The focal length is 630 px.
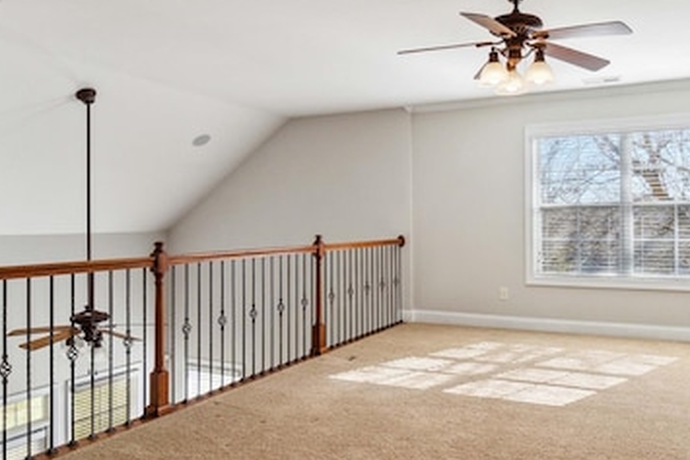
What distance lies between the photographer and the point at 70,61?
16.5ft

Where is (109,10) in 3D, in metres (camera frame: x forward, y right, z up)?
(3.96, -1.40, 1.32)

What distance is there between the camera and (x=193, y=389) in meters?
8.78

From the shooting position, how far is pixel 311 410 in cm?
378

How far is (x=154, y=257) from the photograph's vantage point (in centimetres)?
374

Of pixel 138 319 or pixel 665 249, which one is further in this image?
pixel 138 319

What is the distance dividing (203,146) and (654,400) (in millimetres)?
5269

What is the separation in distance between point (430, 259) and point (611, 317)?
6.29ft

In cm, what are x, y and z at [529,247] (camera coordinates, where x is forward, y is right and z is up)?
(616, 184, -18)

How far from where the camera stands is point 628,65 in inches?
194

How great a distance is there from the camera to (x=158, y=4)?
3845 millimetres

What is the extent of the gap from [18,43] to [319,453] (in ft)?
11.8

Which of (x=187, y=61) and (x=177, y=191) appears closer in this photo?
(x=187, y=61)

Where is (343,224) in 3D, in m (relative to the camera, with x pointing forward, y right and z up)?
(7.26, -0.01, 0.06)

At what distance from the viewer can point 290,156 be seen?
760cm

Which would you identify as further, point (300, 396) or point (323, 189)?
point (323, 189)

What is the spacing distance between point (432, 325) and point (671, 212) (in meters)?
2.57

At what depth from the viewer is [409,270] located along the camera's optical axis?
6.83 metres

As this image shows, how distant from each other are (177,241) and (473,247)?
4131 mm

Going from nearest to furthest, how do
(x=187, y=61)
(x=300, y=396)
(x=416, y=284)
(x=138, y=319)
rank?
(x=300, y=396) < (x=187, y=61) < (x=416, y=284) < (x=138, y=319)

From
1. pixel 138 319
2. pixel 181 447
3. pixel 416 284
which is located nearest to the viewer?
pixel 181 447

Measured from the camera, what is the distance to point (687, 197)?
5493mm

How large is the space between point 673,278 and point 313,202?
12.9 feet
